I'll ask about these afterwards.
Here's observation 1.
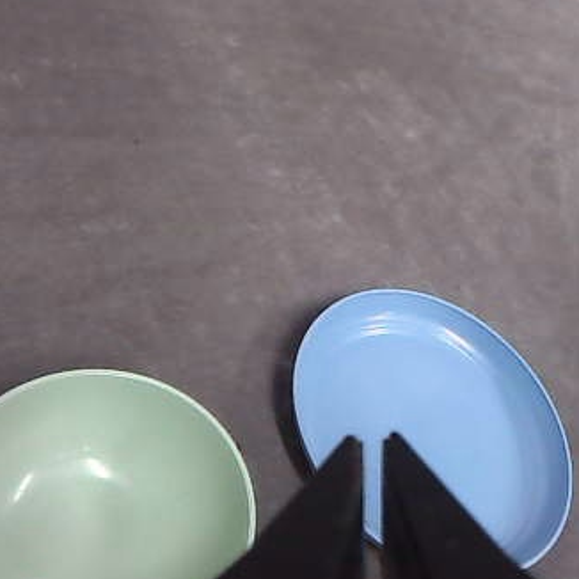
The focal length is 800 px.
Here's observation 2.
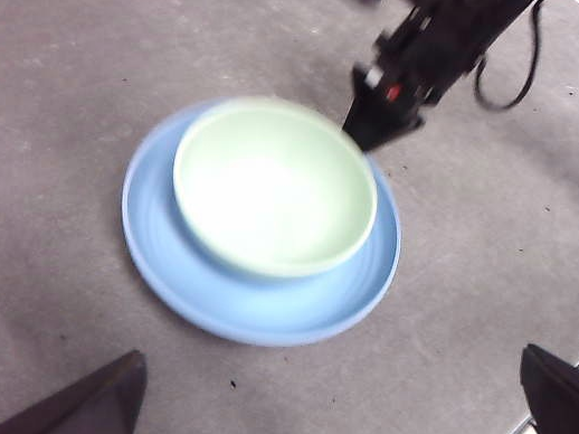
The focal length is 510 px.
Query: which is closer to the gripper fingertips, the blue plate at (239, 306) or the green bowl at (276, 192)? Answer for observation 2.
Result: blue plate
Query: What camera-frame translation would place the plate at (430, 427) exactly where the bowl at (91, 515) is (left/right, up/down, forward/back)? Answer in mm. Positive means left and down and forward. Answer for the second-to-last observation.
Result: [175, 16, -132]
